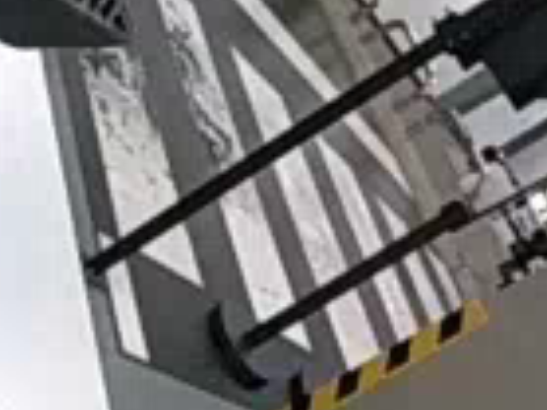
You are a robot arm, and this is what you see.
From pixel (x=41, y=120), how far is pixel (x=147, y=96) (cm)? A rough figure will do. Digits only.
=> 274
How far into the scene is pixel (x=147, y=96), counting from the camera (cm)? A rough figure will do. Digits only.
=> 360
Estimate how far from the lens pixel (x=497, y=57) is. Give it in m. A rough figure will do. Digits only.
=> 2.10
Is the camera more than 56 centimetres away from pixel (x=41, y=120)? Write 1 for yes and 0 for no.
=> 1
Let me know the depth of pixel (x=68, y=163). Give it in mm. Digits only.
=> 2699
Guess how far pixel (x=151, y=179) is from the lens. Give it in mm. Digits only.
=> 3149
